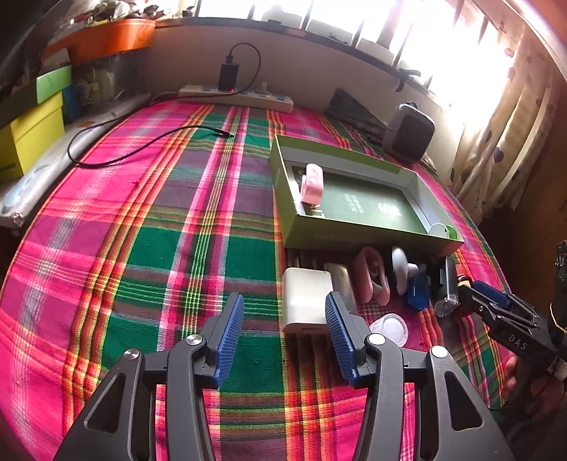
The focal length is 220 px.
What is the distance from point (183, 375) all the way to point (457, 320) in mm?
252

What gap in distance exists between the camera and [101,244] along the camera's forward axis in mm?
129

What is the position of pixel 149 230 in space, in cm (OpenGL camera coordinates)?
(-10.7, 0.8, -15.1)

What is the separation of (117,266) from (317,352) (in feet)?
0.50

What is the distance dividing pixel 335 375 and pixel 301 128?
37.8 centimetres

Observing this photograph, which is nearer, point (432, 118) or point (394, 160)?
point (394, 160)

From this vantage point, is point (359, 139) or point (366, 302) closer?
point (366, 302)

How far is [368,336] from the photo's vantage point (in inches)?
3.03

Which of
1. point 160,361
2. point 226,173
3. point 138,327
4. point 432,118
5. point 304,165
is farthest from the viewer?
point 432,118

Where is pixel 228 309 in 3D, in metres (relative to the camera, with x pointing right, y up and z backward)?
(-0.026, -0.033, -0.100)

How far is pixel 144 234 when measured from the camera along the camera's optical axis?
14.8 centimetres

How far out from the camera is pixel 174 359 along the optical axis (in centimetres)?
6.3

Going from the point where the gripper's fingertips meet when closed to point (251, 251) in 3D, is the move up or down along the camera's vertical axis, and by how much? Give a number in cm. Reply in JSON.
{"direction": "up", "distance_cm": 2.7}

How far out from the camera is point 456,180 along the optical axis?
1.692ft

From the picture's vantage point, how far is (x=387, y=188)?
298 millimetres

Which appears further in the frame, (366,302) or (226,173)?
(226,173)

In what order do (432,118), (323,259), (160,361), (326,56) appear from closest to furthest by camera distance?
(160,361), (323,259), (326,56), (432,118)

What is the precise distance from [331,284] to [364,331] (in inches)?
2.36

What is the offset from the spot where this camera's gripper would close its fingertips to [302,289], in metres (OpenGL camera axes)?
(0.012, 0.005, -0.002)

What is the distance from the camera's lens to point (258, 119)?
349 mm

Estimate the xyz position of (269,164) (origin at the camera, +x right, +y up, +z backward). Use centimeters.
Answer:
(-1.6, 9.2, -25.3)

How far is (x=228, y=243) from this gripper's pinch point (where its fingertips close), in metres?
0.06

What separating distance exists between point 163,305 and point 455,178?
2.557ft

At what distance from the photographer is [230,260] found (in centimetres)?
15.5

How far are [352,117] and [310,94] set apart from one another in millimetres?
129

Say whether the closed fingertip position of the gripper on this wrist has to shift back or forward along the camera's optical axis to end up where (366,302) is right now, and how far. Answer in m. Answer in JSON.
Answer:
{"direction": "forward", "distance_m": 0.023}

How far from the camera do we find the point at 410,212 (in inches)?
10.75
